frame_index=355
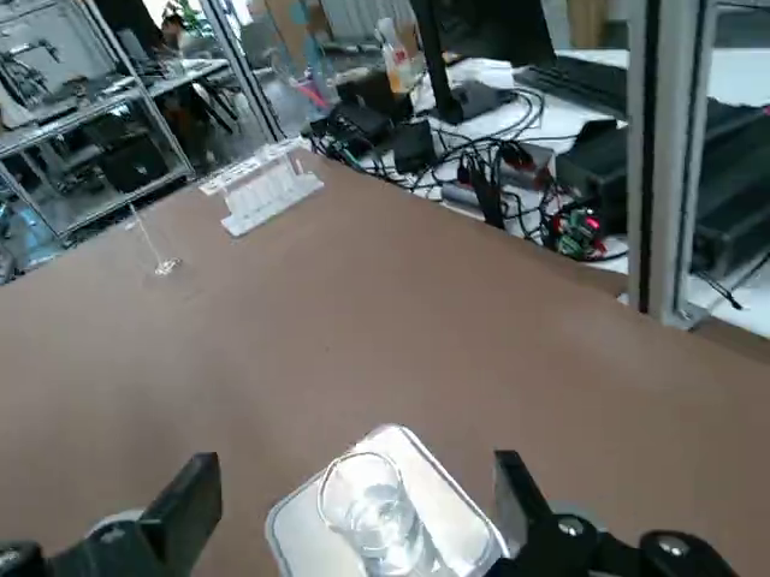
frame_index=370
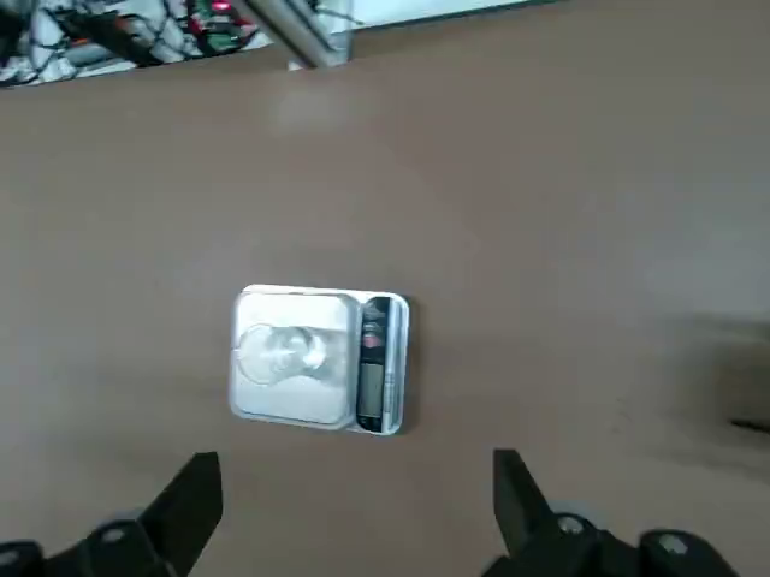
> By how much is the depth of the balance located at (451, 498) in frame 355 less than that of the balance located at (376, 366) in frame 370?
12.9 centimetres.
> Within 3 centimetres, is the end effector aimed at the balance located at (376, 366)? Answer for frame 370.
Nope.
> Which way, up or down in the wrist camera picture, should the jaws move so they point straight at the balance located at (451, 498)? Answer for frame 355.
Down.
